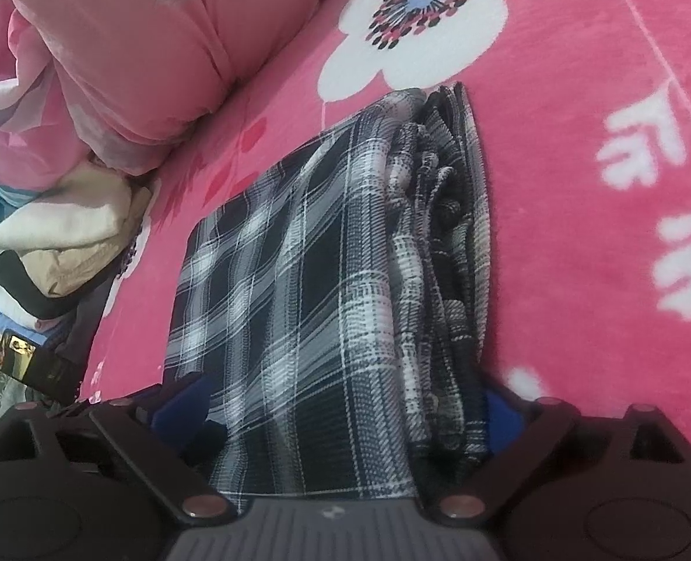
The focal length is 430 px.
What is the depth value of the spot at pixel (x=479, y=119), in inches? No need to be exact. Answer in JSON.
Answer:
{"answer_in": 8}
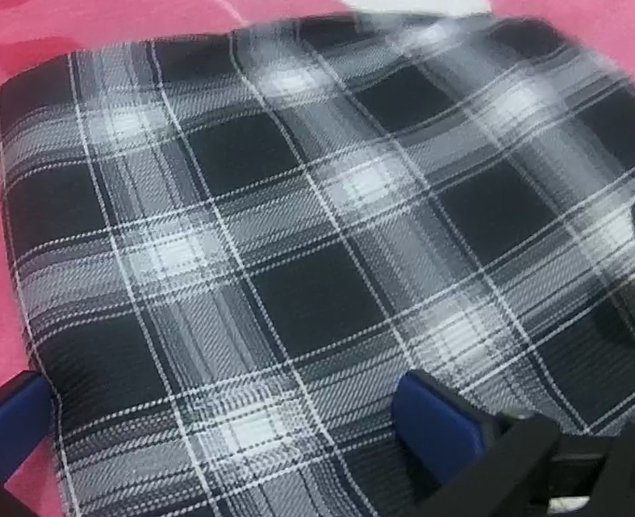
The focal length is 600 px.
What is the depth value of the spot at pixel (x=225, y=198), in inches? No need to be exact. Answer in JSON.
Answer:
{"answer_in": 7}
